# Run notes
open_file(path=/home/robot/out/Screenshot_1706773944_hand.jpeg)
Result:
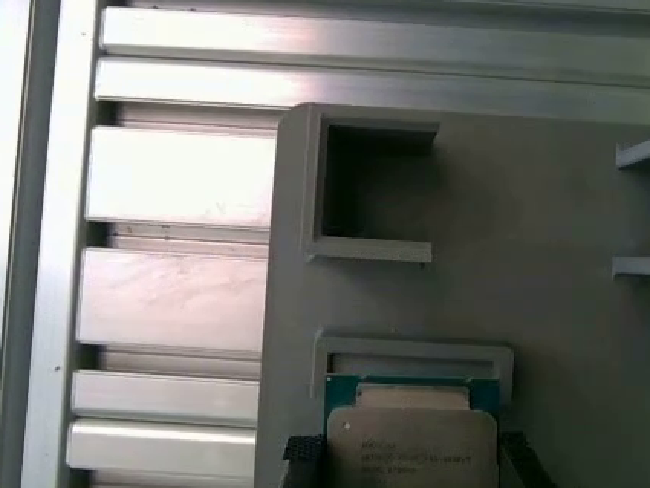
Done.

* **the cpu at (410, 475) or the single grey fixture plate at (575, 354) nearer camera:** cpu
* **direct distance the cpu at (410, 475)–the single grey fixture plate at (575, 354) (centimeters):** 7.0
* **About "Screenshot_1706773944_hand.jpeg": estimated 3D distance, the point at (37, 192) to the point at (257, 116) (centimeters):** 7.7
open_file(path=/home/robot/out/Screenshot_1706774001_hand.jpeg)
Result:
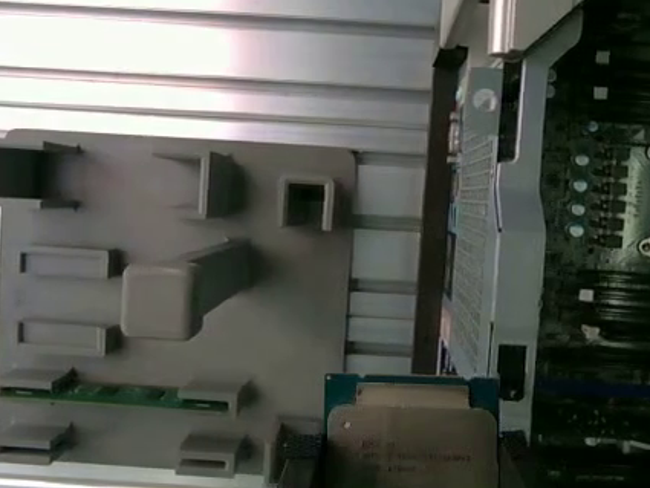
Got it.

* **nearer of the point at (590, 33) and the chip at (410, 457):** chip at (410, 457)
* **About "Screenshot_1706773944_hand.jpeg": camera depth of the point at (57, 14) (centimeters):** 20.7
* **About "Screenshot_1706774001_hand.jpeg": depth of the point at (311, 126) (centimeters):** 37.8
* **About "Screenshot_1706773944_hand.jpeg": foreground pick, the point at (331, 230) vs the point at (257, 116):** point at (331, 230)
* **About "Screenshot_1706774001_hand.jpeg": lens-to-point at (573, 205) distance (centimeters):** 34.1
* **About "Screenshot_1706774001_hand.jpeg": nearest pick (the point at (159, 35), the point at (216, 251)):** point at (216, 251)
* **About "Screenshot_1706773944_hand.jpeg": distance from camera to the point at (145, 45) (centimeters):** 20.4
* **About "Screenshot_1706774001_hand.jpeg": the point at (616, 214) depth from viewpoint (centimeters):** 34.4
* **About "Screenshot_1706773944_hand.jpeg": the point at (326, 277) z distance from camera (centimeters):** 19.0
